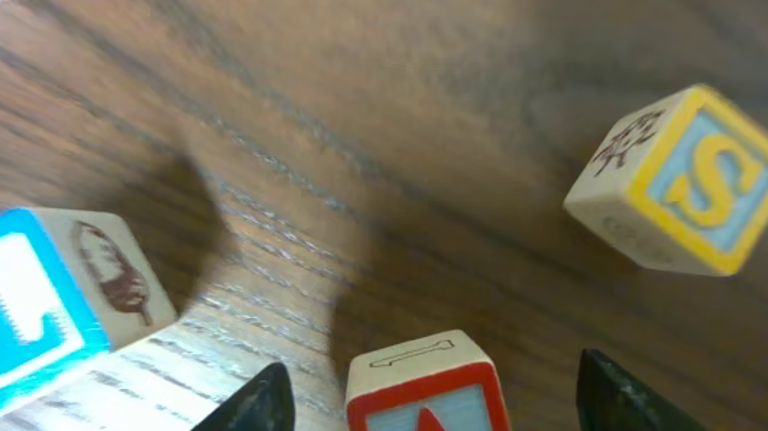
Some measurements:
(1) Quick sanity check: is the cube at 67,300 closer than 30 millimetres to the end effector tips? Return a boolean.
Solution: False
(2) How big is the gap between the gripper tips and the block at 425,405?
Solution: Roughly 0.3 inches.
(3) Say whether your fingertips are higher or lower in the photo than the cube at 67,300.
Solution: Lower.
